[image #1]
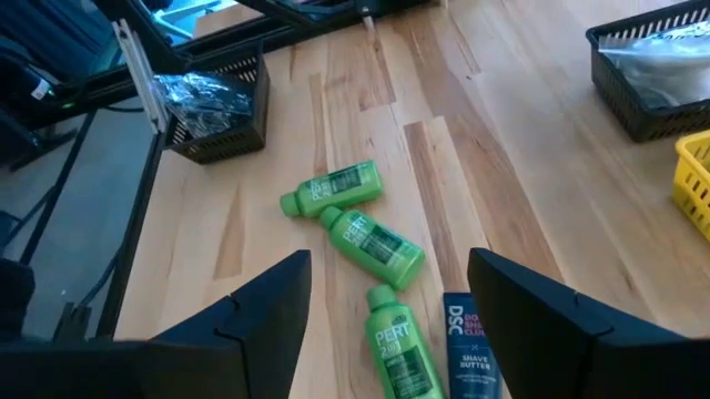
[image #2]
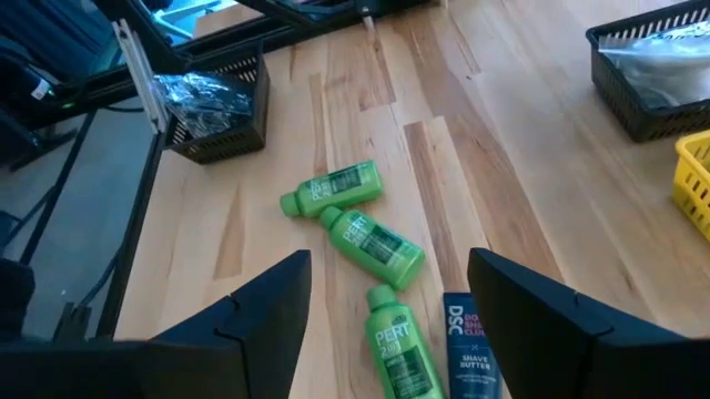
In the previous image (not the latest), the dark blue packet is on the right.
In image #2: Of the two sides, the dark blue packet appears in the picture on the right.
